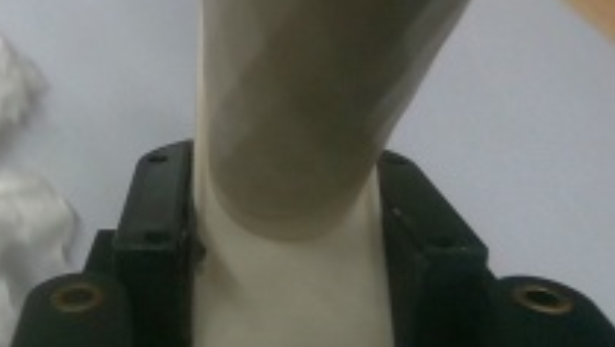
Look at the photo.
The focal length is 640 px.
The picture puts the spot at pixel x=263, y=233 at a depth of 3 inches.
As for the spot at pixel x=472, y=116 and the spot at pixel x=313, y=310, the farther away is the spot at pixel x=472, y=116.
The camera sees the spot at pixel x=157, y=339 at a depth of 3 inches.
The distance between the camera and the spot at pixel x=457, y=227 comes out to 3 inches.
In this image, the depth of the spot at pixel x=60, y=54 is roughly 9 inches.
